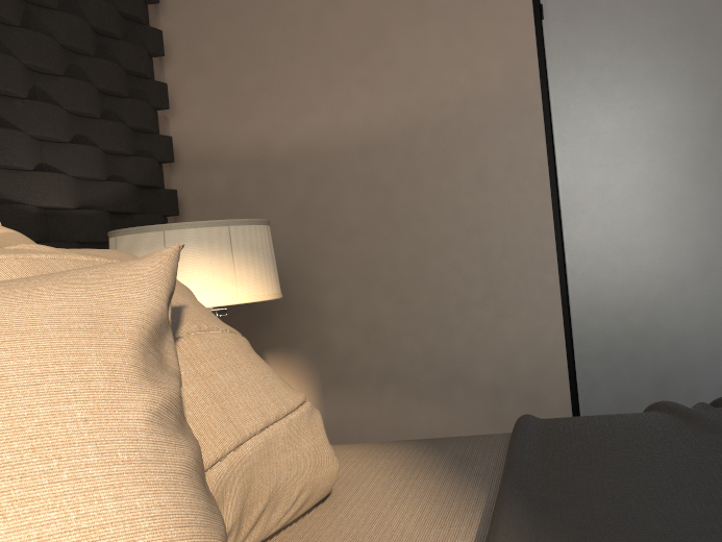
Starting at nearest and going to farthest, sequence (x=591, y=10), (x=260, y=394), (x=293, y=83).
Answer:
(x=260, y=394)
(x=591, y=10)
(x=293, y=83)

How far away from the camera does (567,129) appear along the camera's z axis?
3.44 meters

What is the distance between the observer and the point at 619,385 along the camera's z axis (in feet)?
11.2

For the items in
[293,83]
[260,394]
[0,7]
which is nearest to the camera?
[260,394]

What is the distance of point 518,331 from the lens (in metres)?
3.45

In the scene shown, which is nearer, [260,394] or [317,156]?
[260,394]

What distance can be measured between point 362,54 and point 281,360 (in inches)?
48.1

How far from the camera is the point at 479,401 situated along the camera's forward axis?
11.5 feet

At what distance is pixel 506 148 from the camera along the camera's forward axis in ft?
11.3

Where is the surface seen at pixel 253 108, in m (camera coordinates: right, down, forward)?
(-0.41, -0.63, 3.67)

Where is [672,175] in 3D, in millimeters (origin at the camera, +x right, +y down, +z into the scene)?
(1177, -361, 3345)

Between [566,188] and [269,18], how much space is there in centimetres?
133

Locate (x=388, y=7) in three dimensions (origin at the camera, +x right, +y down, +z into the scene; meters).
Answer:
(0.10, -1.01, 3.53)

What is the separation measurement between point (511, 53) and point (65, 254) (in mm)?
2574

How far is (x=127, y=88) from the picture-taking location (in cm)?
332

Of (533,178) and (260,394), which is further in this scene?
(533,178)

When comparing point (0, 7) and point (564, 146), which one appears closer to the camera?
point (0, 7)

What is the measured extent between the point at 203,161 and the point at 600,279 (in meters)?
1.61

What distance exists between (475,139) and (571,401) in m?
1.07

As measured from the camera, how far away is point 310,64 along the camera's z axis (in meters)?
3.61

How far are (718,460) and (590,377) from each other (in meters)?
2.26

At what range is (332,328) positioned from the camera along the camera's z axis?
3623mm

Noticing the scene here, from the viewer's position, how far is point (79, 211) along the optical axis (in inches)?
115
